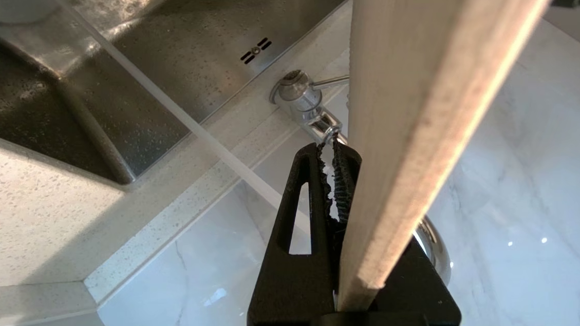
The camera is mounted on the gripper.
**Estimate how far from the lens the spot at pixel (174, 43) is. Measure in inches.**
19.2 inches

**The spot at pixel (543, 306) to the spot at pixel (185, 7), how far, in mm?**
698 millimeters

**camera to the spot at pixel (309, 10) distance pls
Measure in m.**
0.493 meters

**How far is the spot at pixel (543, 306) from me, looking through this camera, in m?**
0.471 meters

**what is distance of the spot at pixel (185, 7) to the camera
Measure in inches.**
19.6 inches

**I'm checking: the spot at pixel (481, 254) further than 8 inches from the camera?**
yep

